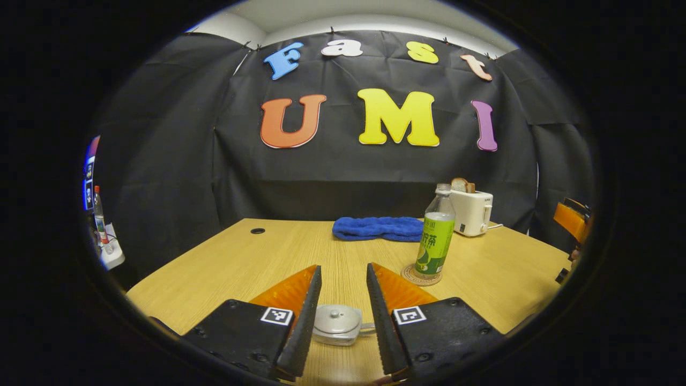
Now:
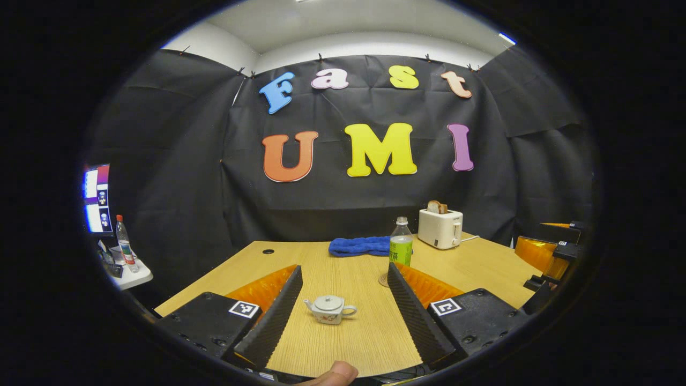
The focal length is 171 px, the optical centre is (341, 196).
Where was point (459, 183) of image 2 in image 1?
[481, 165]
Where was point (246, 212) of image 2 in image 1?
[238, 184]
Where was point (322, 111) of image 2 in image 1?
[333, 75]
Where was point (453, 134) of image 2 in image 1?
[477, 111]
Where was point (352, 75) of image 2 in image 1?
[366, 46]
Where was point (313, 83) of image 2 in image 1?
[323, 51]
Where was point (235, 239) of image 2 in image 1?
[223, 216]
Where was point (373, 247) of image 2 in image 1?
[389, 229]
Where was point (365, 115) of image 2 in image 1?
[381, 81]
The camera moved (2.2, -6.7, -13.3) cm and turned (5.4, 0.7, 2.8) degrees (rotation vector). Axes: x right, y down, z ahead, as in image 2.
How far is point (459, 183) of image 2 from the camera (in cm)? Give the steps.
In image 1: (481, 165)
Lens distortion: too large to triangulate
Depth by eye ≈ 73.1 cm
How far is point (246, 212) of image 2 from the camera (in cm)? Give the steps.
In image 1: (238, 184)
Lens distortion: too large to triangulate
Depth by eye ≈ 81.6 cm
